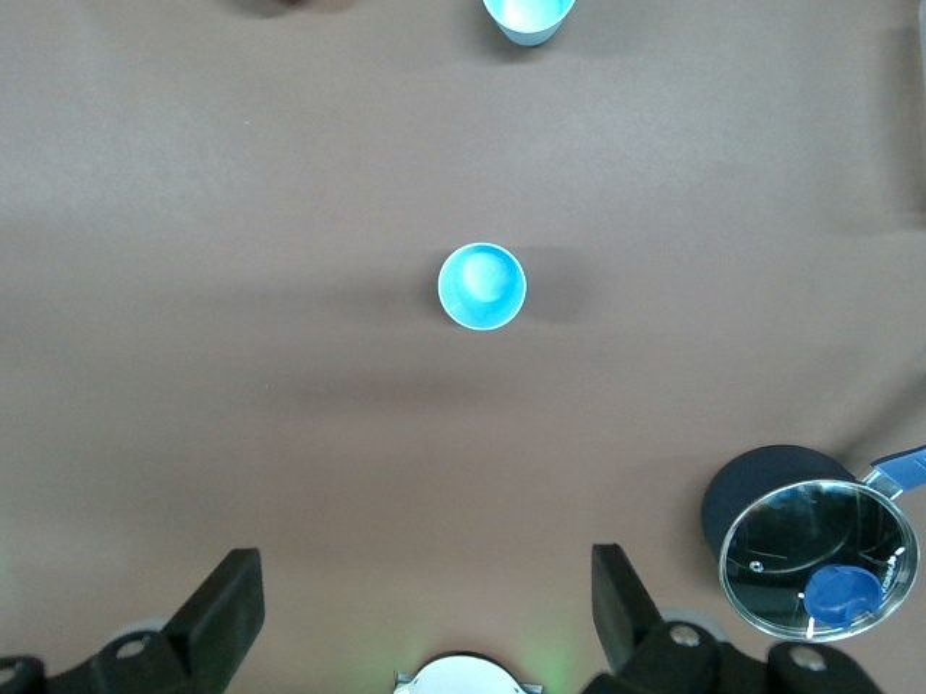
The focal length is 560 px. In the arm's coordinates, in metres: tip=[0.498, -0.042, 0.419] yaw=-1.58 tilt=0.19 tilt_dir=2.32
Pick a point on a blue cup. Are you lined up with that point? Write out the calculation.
Blue cup: pixel (481, 281)
Where the gripper would land: (505, 322)
Error right in the picture ≈ -0.027 m
Error up in the picture ≈ 0.028 m
Picture right, in the arm's axes = (cos(yaw), sin(yaw)) = (cos(-1.58), sin(-1.58)) = (-0.009, -1.000)
Picture up, in the arm's axes = (-sin(yaw), cos(yaw)) = (1.000, -0.009)
Move = error right * picture right + error up * picture up = -0.027 * (-0.009, -1.000) + 0.028 * (1.000, -0.009) = (0.028, 0.027) m
New position = tip + move = (0.498, -0.042) + (0.028, 0.027) = (0.526, -0.015) m
Distance to move = sqrt(0.028^2 + 0.027^2) = 0.039 m
Lined up (within 0.02 m)? 0.039 >= 0.02, so no
